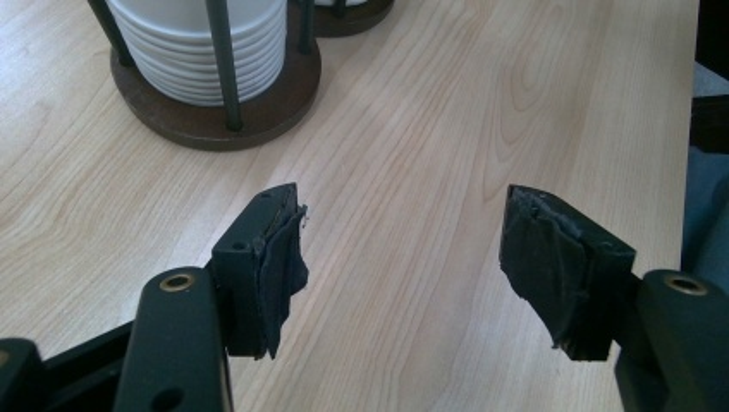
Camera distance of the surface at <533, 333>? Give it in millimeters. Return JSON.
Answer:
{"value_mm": 189}
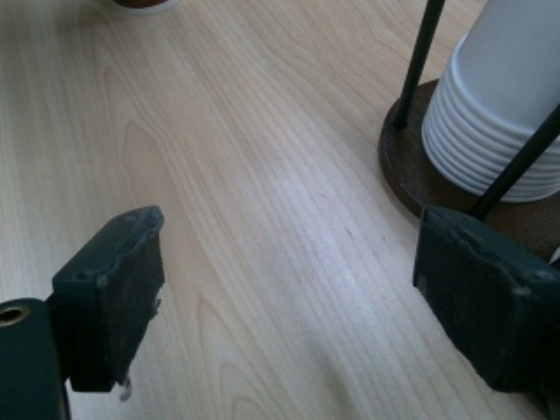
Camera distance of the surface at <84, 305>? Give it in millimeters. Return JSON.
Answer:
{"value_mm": 64}
